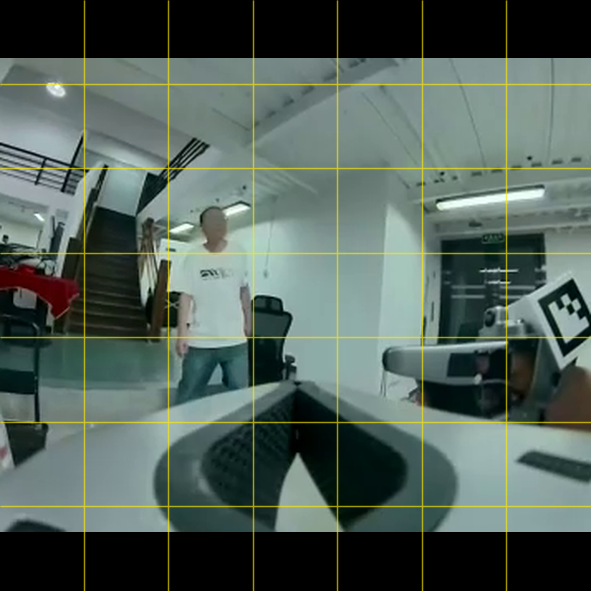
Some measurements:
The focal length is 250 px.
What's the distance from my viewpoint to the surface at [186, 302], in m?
The camera is 1.62 m from the surface at [186, 302].
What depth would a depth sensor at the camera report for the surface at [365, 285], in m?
Looks like 2.59 m.
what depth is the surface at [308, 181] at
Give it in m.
The depth is 2.93 m.
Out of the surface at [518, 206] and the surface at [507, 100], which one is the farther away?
The surface at [518, 206] sits farther back.
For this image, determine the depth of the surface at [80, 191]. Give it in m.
Looks like 2.74 m.
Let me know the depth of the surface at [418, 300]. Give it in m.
That's 3.21 m.
